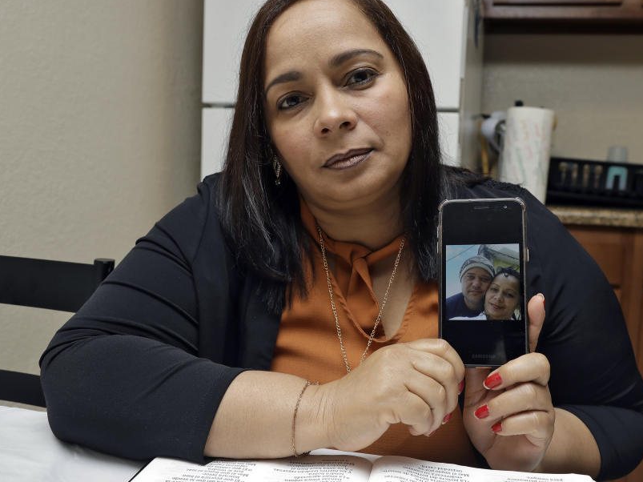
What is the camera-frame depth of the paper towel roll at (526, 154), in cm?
194.3
